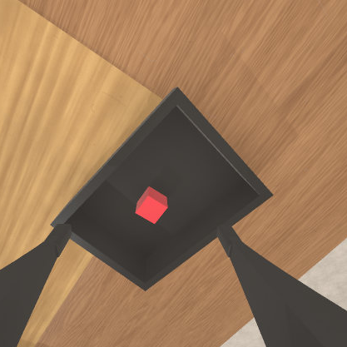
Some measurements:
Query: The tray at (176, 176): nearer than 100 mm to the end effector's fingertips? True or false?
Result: true
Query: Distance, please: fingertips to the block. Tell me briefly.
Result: The block is 48 mm away.
